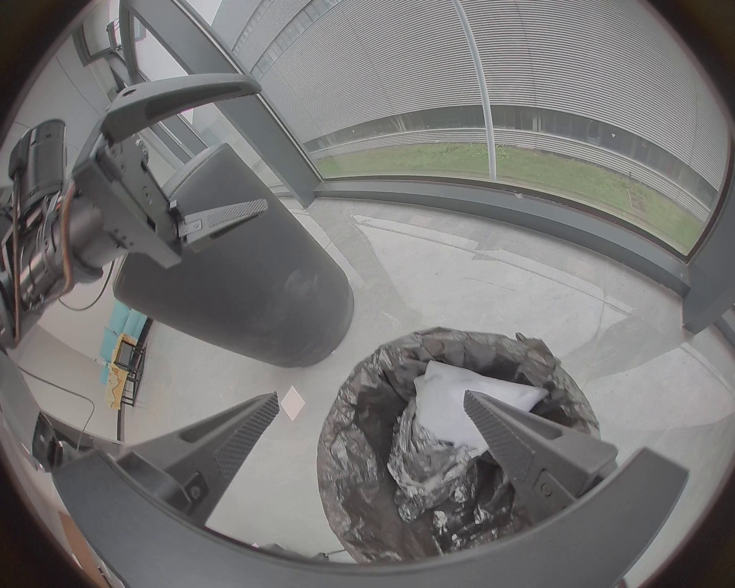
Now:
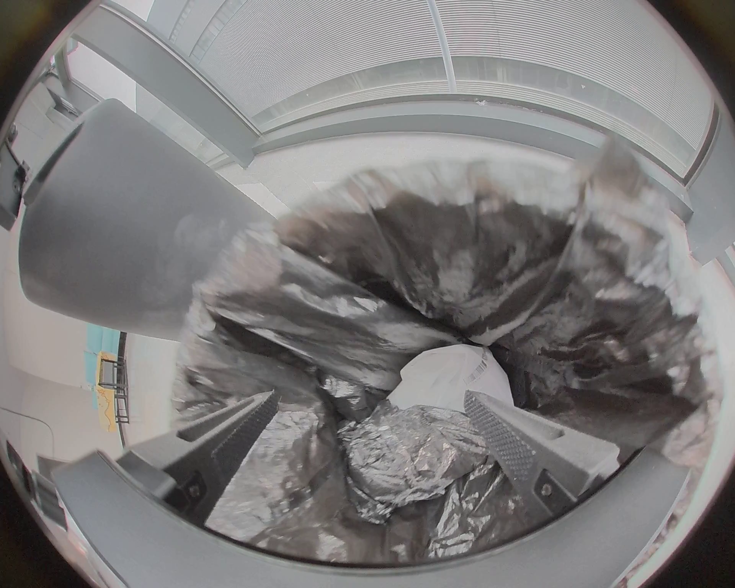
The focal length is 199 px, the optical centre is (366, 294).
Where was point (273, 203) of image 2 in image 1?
[334, 252]
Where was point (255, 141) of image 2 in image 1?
[317, 184]
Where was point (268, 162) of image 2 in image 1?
[328, 209]
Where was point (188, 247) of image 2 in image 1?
[292, 294]
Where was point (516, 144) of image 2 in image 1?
[541, 233]
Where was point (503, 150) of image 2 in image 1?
[530, 239]
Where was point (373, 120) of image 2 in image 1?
[428, 196]
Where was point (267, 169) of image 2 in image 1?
[327, 216]
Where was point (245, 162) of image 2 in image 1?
[305, 202]
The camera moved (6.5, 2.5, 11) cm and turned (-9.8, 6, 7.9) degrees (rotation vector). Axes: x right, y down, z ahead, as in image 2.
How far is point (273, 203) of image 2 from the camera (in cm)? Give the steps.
Same point in image 1: (334, 252)
Lens distortion: too large to triangulate
Estimated depth ≈ 51.0 cm
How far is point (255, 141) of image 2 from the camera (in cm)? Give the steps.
Same point in image 1: (317, 184)
Lens distortion: too large to triangulate
Estimated depth ≈ 69.5 cm
